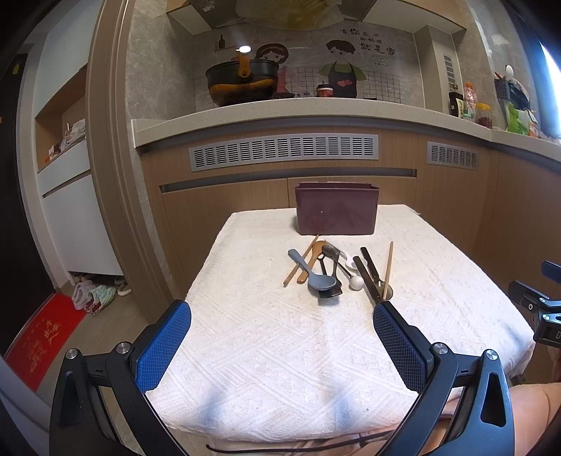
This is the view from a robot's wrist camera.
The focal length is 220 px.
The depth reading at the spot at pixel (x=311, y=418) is 145 millimetres.
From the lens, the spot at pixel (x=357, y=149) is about 586 millimetres away.
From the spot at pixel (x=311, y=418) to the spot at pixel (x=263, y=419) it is 44 millimetres.
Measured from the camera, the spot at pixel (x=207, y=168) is 628 millimetres away.
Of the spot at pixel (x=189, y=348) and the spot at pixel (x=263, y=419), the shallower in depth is the spot at pixel (x=263, y=419).
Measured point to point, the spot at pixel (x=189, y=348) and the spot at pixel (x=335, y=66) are 1330 millimetres apart.
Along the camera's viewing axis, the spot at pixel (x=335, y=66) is 890 millimetres out.
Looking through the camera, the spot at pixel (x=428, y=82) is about 802 millimetres away.
